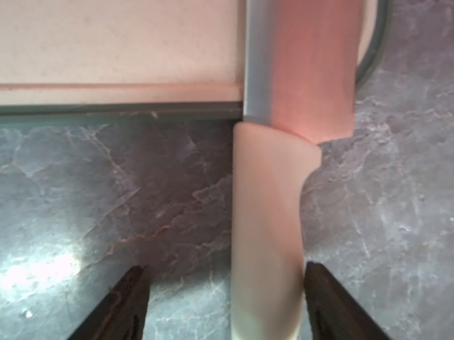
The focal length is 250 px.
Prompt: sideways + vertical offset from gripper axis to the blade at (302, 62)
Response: right by 2.8 cm, then up by 7.1 cm

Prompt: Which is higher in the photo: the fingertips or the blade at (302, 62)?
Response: the blade at (302, 62)

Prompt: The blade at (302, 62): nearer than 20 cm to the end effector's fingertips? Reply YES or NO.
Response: YES

